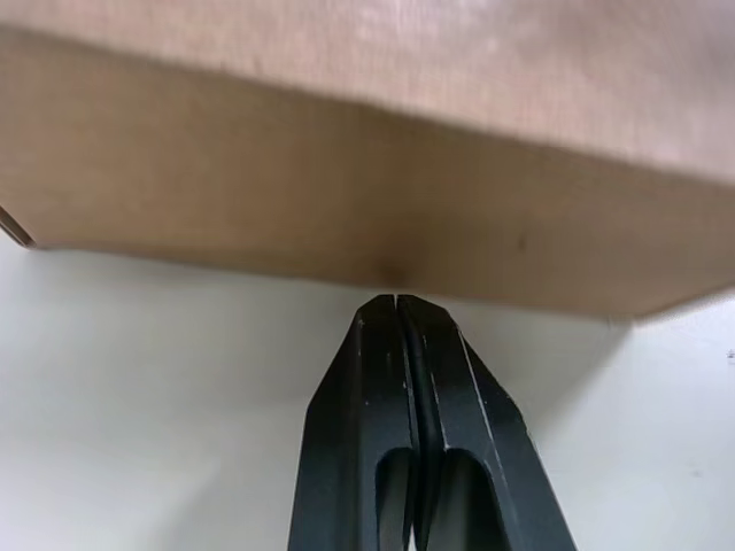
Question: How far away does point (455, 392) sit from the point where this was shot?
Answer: It's roughly 6.4 centimetres from the lens.

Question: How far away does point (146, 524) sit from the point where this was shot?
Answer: It's roughly 7.9 centimetres from the lens.

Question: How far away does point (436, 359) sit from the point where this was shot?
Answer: It's roughly 6.9 centimetres from the lens.

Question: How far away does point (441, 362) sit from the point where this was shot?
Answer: It's roughly 6.9 centimetres from the lens.

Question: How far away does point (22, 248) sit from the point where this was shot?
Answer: It's roughly 8.7 centimetres from the lens.

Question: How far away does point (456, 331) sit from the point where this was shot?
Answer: It's roughly 7.4 centimetres from the lens.

